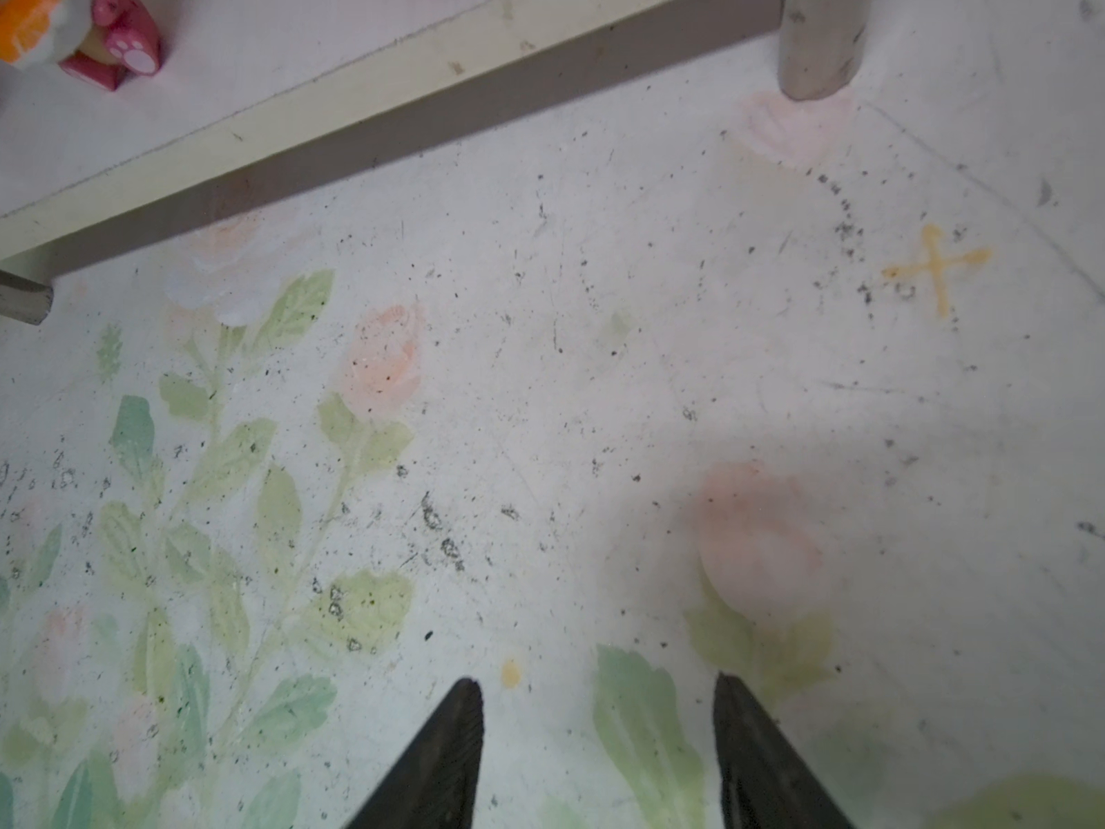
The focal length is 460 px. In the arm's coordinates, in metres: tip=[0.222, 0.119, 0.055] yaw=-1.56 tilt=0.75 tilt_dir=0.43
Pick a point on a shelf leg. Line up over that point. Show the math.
Shelf leg: at (815, 50)
Going straight down, the gripper lands at: (647, 651)
Gap right in the picture ≈ 0.060 m
Gap up in the picture ≈ 0.166 m
Picture right, in the arm's axes = (cos(yaw), sin(yaw)) = (cos(-1.56), sin(-1.56)) = (0.011, -1.000)
Picture up, in the arm's axes = (-sin(yaw), cos(yaw)) = (1.000, 0.011)
Move = gap right * picture right + gap up * picture up = 0.060 * (0.011, -1.000) + 0.166 * (1.000, 0.011) = (0.167, -0.058) m
New position = tip + move = (0.222, 0.119) + (0.167, -0.058) = (0.389, 0.061) m
Length of the move = sqrt(0.167^2 + (-0.058)^2) = 0.177 m
Lined up before moving (within 0.02 m)? 0.177 >= 0.02, so no
